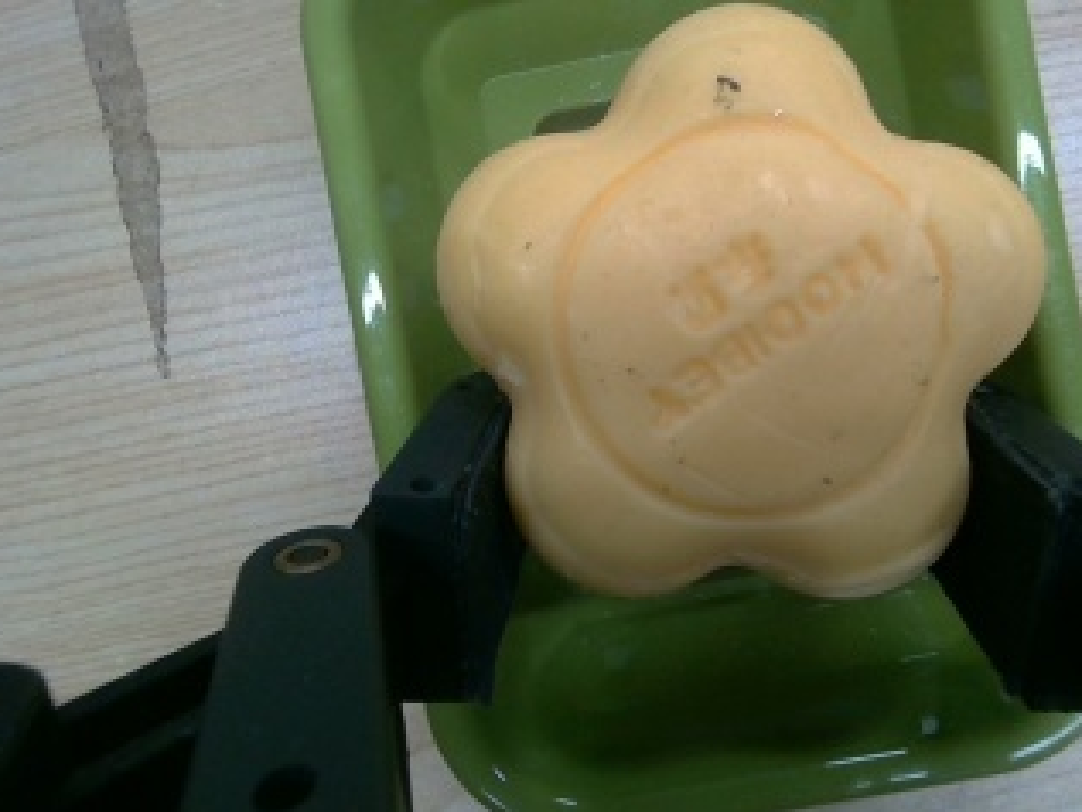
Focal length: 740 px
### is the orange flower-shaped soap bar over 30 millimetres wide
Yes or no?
Yes

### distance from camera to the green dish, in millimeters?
Approximately 114 millimetres.

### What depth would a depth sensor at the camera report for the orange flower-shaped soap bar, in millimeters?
It's 59 millimetres away.

